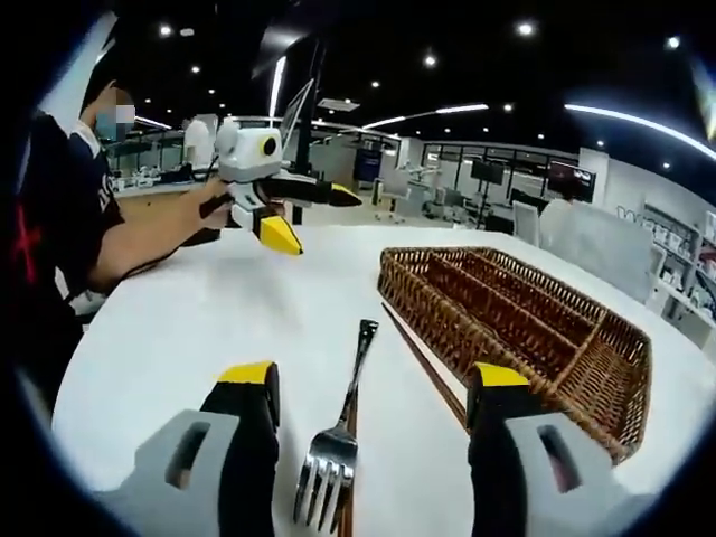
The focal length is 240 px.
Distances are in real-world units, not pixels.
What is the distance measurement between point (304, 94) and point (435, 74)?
386.5cm

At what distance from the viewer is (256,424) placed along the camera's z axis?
0.197ft

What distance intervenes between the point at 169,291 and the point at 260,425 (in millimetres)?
266

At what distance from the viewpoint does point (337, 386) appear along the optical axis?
16.3cm

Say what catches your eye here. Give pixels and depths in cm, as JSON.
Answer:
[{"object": "brown chopstick", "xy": [425, 364], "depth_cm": 19.0}, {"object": "brown wicker tray", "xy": [526, 324], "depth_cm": 19.5}, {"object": "metal fork", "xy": [341, 431], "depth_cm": 11.7}]

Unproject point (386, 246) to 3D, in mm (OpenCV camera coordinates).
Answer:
(34, -28, 486)

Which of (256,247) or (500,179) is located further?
(500,179)

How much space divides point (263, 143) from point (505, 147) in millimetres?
6061

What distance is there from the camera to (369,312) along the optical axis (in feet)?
0.865

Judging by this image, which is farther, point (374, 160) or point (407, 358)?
point (374, 160)

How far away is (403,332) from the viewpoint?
231 millimetres

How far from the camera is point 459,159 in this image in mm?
5104

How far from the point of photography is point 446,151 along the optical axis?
527.4 cm

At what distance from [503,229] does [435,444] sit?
13.804 feet

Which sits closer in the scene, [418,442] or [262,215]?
[418,442]

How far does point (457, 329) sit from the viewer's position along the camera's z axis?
0.181 m

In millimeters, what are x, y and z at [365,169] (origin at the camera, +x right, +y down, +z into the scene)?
(-109, -2165, 5349)

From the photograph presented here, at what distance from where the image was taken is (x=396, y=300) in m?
0.271
